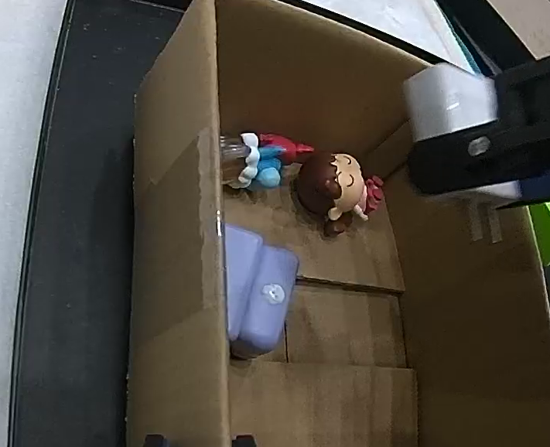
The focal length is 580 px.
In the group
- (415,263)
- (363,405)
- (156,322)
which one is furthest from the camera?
(415,263)

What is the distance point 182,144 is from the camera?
0.651ft

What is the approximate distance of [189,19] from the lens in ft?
0.705

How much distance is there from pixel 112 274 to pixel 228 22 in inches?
4.73

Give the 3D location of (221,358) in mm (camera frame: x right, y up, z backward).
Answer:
(-14, -35, -147)

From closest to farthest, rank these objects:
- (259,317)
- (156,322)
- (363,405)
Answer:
(156,322) < (259,317) < (363,405)

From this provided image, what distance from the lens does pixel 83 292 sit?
0.777 feet

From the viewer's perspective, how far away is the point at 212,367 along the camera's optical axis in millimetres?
148

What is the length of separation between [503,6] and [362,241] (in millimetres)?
529

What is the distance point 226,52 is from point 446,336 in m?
0.169

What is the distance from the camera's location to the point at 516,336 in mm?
241

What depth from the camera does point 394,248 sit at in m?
0.317

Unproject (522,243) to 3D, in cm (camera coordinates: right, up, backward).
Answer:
(11.2, -0.6, -24.5)

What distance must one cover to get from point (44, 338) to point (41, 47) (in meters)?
0.158

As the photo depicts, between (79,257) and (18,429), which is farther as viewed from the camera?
(79,257)

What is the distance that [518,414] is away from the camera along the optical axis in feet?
0.759

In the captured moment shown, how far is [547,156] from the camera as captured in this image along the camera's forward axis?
0.135m

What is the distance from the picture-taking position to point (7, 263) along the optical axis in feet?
0.745

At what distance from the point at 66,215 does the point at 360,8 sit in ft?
0.981

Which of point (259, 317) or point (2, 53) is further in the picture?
point (2, 53)

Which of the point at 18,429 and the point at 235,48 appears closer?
the point at 18,429

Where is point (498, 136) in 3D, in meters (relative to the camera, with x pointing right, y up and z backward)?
(0.060, 0.025, -0.147)

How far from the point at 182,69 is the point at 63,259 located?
97 mm
